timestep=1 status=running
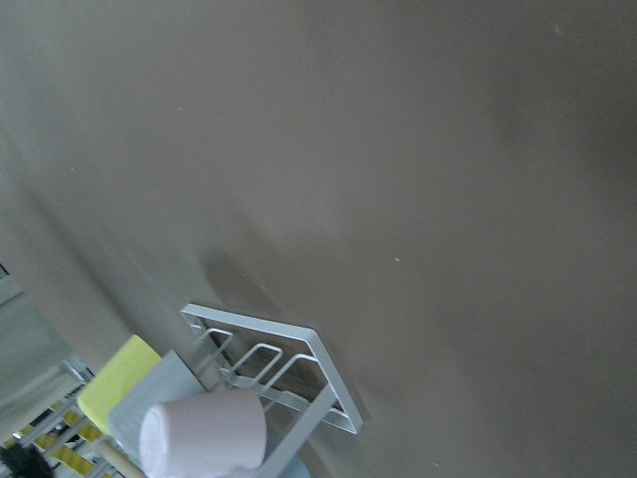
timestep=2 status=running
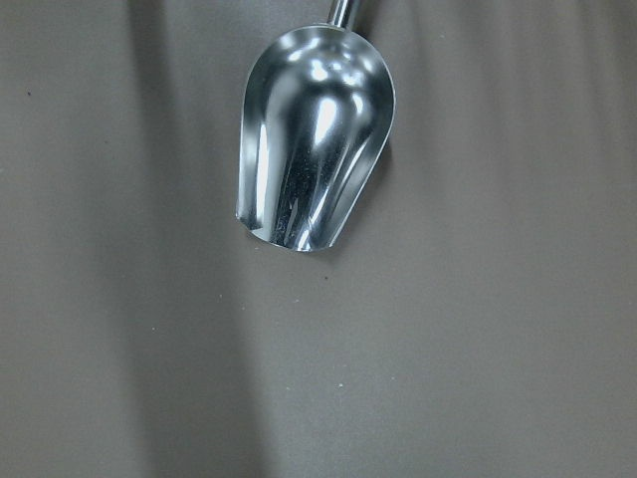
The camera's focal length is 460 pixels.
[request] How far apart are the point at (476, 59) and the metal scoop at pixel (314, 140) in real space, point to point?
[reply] approx. 136 millimeters
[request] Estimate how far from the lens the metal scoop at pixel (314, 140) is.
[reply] approx. 302 millimeters
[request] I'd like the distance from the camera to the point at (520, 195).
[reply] approx. 333 millimeters
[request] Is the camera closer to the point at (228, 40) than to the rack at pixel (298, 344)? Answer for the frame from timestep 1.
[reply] yes
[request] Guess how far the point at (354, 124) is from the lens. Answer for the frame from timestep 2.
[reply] approx. 299 millimeters
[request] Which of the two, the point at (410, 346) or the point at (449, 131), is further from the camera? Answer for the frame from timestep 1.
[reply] the point at (410, 346)
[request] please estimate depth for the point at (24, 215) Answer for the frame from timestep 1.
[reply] approx. 830 millimeters
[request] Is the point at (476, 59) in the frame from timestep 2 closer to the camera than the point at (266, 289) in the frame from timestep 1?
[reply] yes
